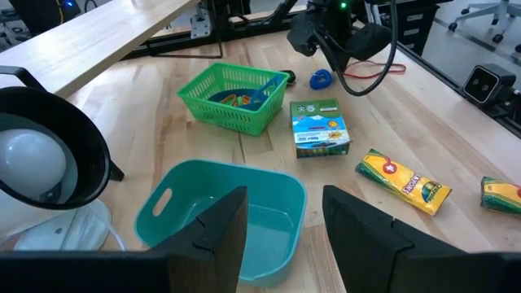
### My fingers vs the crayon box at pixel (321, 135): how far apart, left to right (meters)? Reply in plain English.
0.067 m to the right.

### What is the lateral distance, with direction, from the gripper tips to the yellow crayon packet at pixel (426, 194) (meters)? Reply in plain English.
I'd say 0.164 m to the right.

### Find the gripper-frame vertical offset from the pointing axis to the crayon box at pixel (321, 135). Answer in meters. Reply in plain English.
Move 0.048 m down.

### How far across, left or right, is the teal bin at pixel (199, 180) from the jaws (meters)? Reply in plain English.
About 0.084 m to the left.

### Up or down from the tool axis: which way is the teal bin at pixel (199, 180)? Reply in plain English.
It's down.

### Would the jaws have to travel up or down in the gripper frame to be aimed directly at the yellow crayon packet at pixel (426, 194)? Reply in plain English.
You'd move down.

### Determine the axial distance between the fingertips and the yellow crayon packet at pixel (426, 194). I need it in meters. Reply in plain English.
Still 0.150 m.

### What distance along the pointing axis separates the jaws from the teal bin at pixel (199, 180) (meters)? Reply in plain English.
It's 0.180 m.

